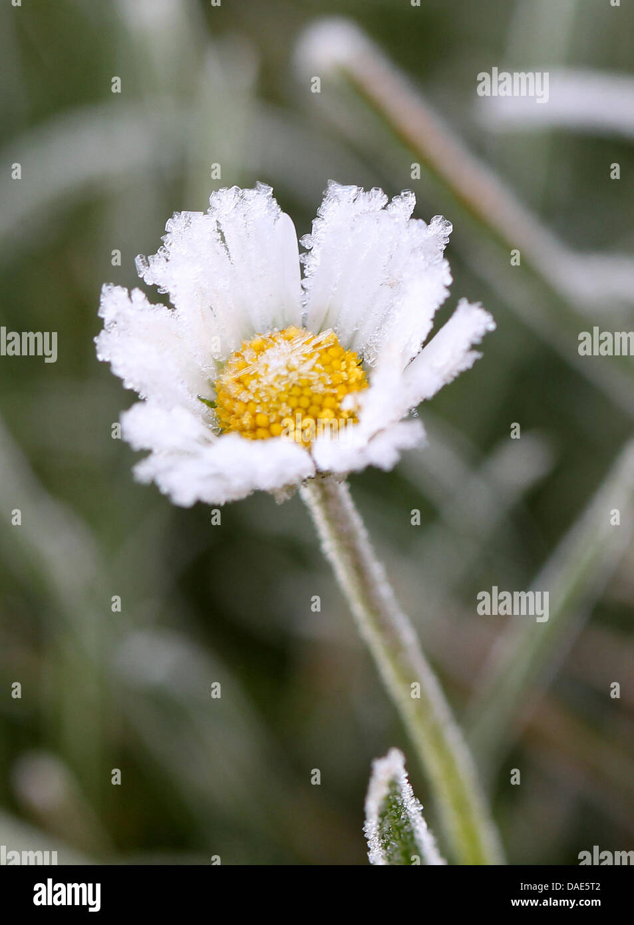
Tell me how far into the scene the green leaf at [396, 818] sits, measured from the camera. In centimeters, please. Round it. 6 cm
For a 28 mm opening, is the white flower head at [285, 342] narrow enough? yep
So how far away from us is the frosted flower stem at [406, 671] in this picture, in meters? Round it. 0.07 m
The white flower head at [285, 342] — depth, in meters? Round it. 0.07 m
